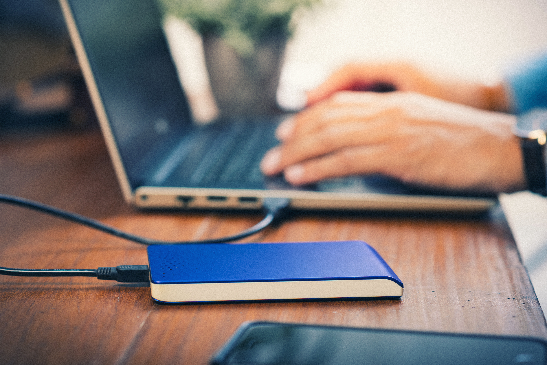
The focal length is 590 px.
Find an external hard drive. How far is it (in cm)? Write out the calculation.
Position in the image: (270, 271)
Edge pixels: (150, 271), (393, 271)
Apparent span = 393 - 150 = 243 px
Actual span: about 12.0 cm
Distance from the camera = focal length * actual span / apparent span = 590 * 12.0 / 243 = 29.1 cm
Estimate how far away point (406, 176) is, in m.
0.38
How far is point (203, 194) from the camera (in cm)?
37.8
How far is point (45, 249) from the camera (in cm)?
34.9
